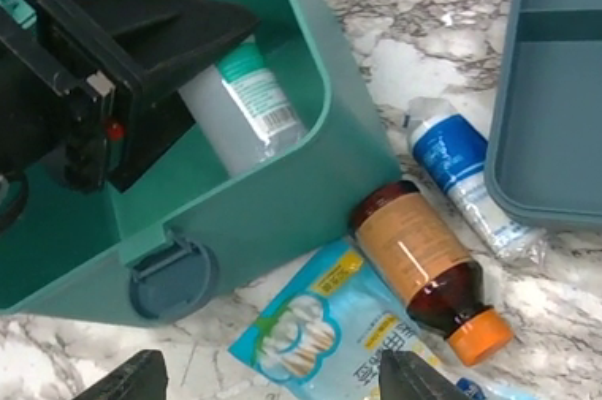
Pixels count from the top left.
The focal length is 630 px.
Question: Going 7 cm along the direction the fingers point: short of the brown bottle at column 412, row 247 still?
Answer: Yes

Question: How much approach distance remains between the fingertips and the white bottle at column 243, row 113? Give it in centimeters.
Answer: 16.3 cm

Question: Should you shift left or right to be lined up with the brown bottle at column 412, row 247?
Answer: Right

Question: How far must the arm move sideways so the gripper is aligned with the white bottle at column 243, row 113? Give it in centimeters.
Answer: 1.7 cm left

